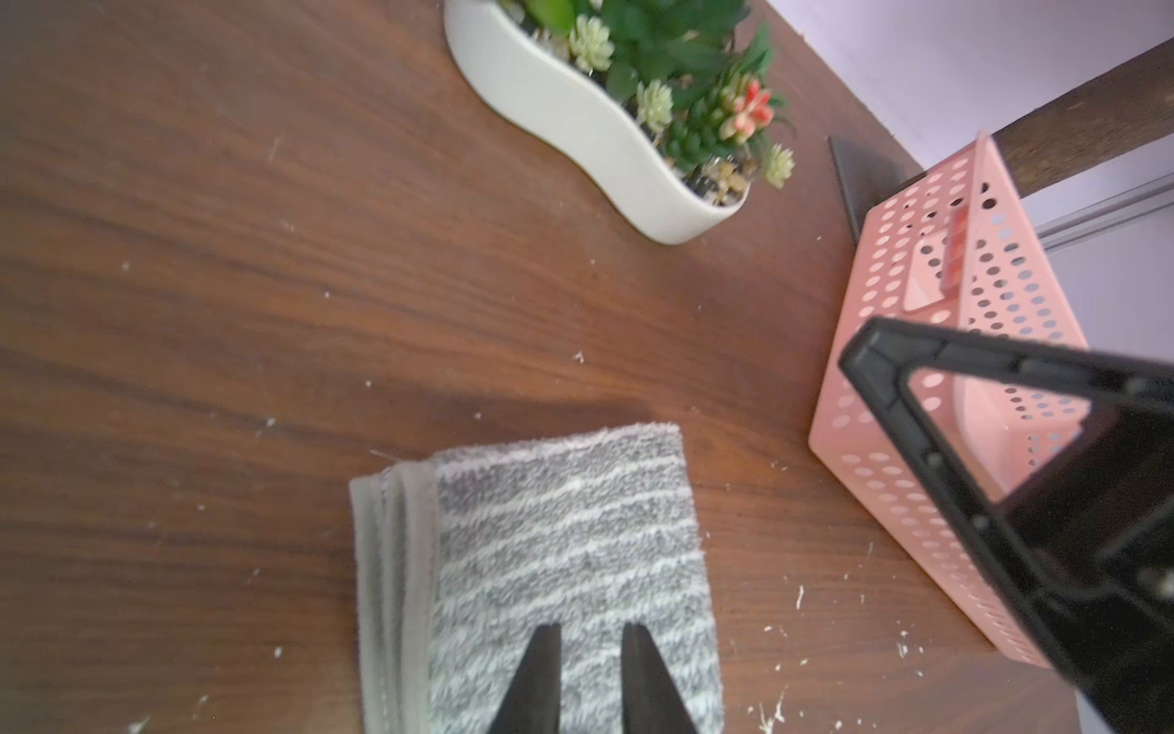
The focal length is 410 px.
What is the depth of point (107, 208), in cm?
12.3
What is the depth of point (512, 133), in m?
0.19
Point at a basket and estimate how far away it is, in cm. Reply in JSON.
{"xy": [951, 261], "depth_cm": 23.5}
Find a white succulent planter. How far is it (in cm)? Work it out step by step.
Location: (523, 82)
Opposite edges: (557, 148), (603, 90)
Size in the image = √((603 − 557)² + (148 − 90)²) = 74 px
Physical size ≈ 3.3 cm
Distance = focal length × physical size / size in the image = 410 × 3.3 / 74 = 18.3 cm
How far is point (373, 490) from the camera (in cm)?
13.2
